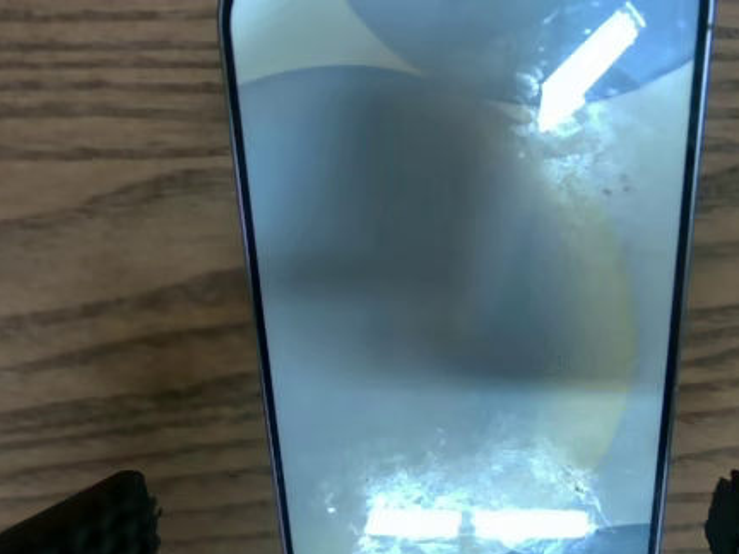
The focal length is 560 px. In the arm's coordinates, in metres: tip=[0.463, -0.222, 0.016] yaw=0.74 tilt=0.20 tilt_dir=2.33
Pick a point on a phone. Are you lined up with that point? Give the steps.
Phone: pixel (467, 130)
Going straight down, the gripper lands at: (418, 457)
Offset right in the picture ≈ 0.008 m
Offset up in the picture ≈ 0.063 m
Picture right, in the arm's axes = (cos(yaw), sin(yaw)) = (cos(0.74), sin(0.74)) = (0.738, 0.674)
Picture up, in the arm's axes = (-sin(yaw), cos(yaw)) = (-0.674, 0.738)
Move = offset right * picture right + offset up * picture up = 0.008 * (0.738, 0.674) + 0.063 * (-0.674, 0.738) = (-0.037, 0.052) m
Target = tip + move = (0.463, -0.222) + (-0.037, 0.052) = (0.426, -0.170) m
Distance to move = sqrt((-0.037)^2 + 0.052^2) = 0.064 m
Lined up (within 0.02 m)? 0.064 >= 0.02, so no
